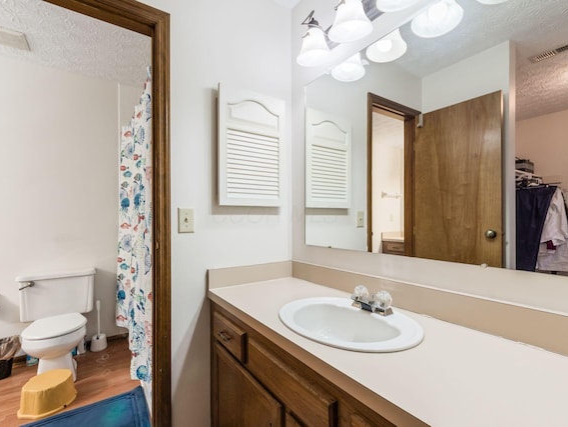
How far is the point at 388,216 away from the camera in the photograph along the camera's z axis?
3.96 feet

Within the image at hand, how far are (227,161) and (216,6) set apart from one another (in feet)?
2.56

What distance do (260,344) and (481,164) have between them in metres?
0.95

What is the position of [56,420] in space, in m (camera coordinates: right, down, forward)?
(-1.31, 1.19, 1.56)

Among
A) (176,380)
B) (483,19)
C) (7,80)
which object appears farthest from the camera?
(7,80)

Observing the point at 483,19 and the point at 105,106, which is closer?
the point at 483,19

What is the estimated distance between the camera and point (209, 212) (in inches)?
53.8

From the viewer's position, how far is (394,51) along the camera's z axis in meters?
1.16

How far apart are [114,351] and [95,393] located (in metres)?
0.62

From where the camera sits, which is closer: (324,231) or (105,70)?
(324,231)

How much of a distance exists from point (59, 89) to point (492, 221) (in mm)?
3158

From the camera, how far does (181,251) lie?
1285 mm

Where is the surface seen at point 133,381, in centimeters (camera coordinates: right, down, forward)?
(-109, 121, 198)

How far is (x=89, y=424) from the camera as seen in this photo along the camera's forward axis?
1.55m

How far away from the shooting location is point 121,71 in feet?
7.62

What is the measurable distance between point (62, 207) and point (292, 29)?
232 cm

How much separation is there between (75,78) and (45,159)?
2.51ft

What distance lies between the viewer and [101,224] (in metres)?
2.50

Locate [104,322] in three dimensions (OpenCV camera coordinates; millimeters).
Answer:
(-1665, 1006, 2530)

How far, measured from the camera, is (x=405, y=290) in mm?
1076

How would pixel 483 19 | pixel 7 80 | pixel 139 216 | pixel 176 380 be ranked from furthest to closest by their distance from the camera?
pixel 7 80 > pixel 139 216 > pixel 176 380 > pixel 483 19

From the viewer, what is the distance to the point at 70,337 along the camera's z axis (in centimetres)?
187

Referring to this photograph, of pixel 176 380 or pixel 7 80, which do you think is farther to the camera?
pixel 7 80
